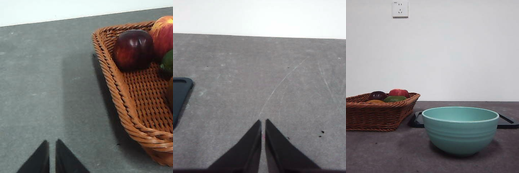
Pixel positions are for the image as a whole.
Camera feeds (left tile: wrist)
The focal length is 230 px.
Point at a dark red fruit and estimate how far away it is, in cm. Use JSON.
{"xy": [133, 49], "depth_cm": 34.8}
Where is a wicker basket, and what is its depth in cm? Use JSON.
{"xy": [123, 93], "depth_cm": 25.3}
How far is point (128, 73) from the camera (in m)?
0.376
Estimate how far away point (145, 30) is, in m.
0.402
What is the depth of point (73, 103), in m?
0.347
